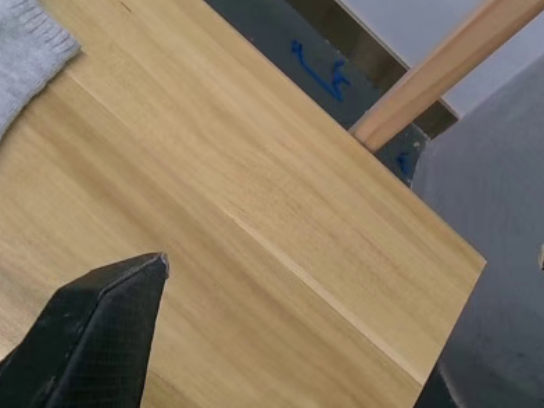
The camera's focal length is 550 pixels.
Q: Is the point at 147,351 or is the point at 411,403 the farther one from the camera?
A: point at 411,403
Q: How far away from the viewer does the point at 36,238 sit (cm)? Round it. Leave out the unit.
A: 23
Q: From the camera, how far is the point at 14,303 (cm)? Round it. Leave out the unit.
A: 22
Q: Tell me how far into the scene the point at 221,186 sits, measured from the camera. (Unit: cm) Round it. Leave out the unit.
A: 28
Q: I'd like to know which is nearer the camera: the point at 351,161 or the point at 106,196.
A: point at 106,196
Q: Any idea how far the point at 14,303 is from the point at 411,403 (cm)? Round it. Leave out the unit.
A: 18
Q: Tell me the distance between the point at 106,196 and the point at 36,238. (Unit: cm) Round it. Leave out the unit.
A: 3
